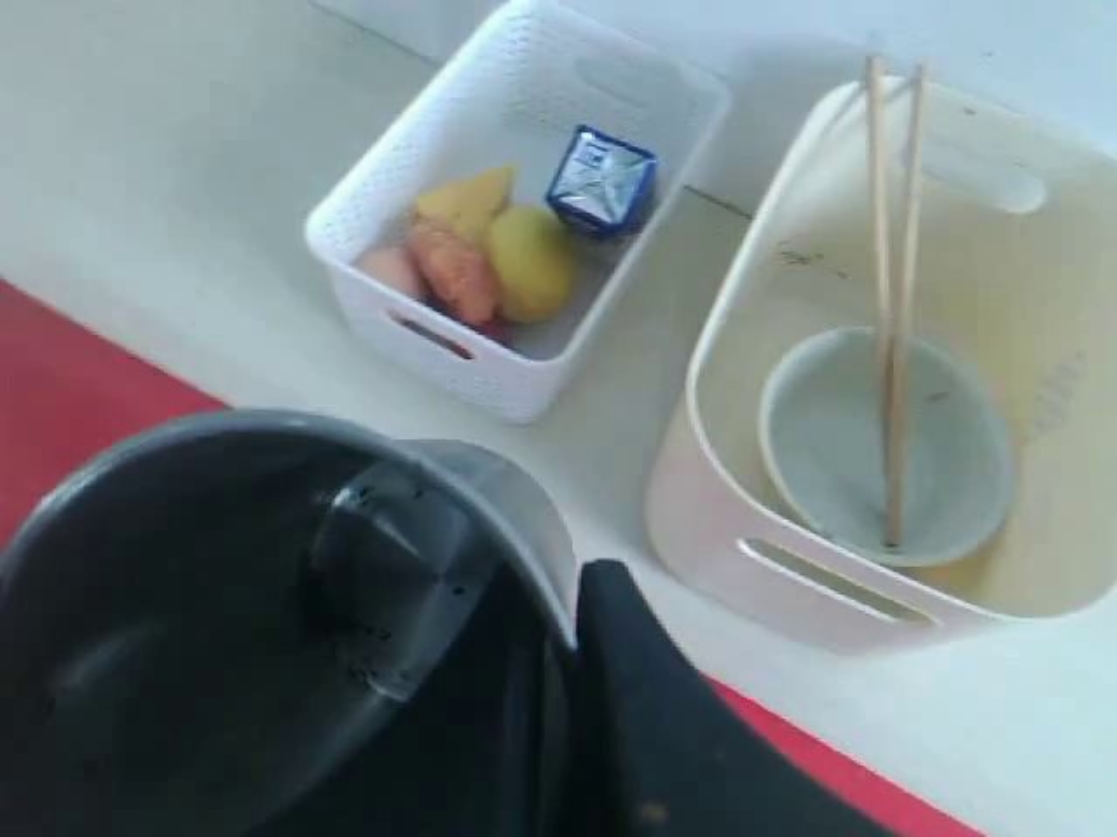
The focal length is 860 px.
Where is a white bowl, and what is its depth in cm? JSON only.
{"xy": [821, 454], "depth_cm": 47.1}
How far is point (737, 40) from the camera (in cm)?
47.0
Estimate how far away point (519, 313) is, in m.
0.47
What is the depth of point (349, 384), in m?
0.48
